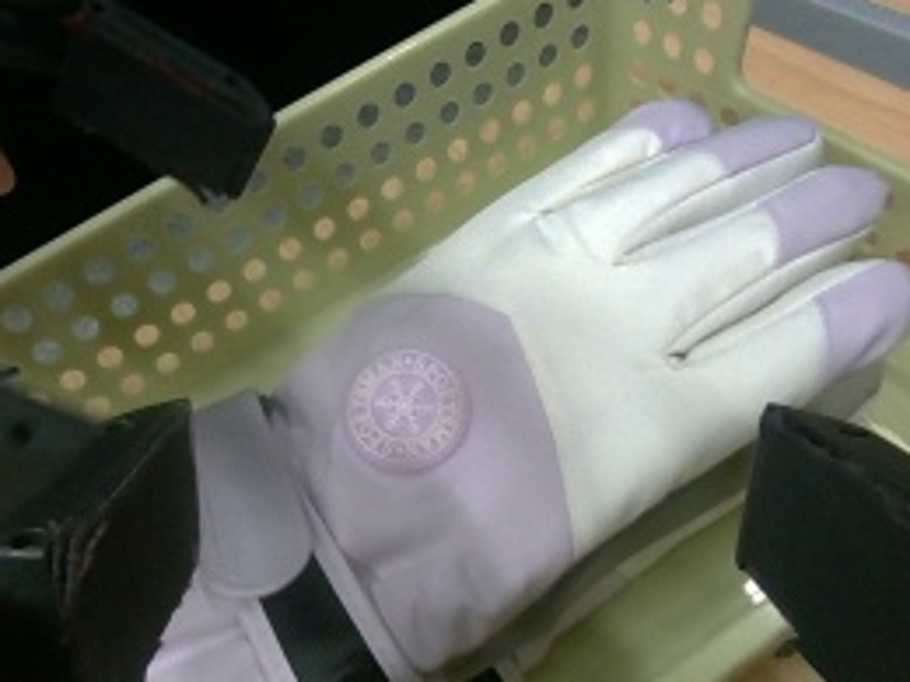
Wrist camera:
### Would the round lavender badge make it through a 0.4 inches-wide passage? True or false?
False

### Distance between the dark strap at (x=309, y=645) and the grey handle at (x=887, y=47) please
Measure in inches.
Around 8.5 inches

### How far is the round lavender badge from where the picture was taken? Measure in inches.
Around 7.0 inches

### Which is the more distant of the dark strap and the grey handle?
The grey handle

